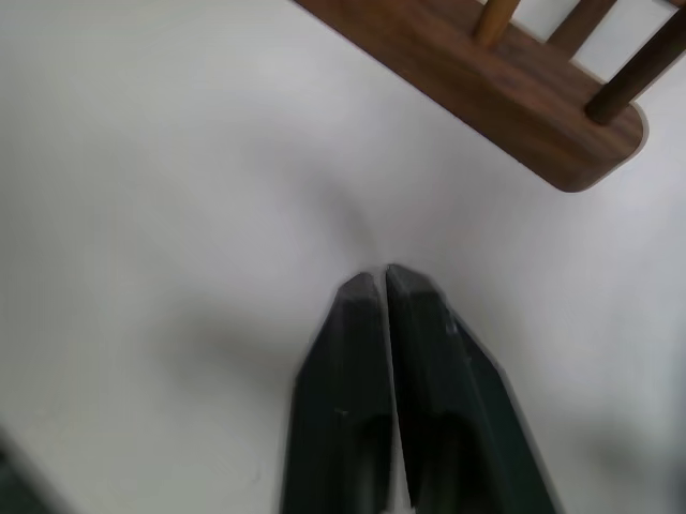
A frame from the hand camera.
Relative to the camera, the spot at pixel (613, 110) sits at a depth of 104 mm.
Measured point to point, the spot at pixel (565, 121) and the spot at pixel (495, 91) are 19 mm apart.
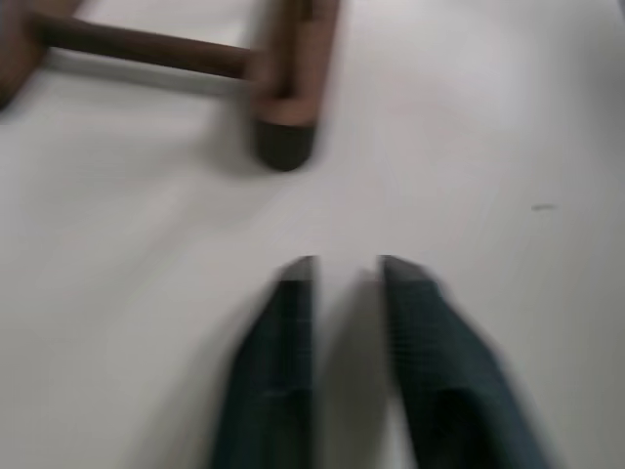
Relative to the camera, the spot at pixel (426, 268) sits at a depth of 108 mm.
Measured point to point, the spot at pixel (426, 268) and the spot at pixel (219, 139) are 77 mm apart.
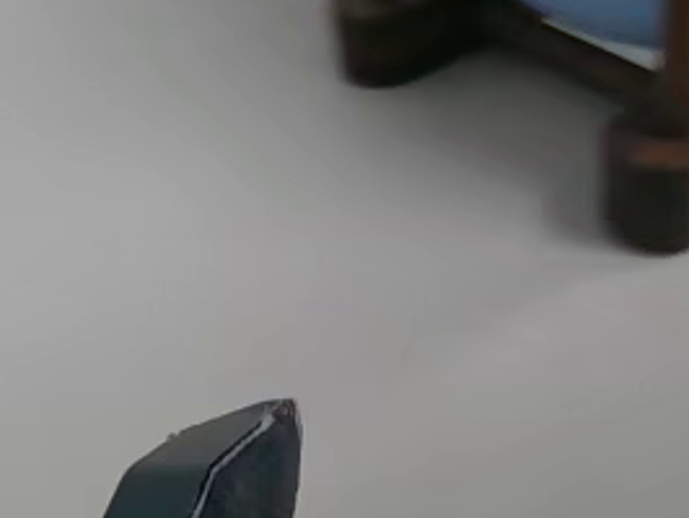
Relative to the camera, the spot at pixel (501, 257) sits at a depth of 205 mm.
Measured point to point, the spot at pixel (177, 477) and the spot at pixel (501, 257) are 135 mm apart.
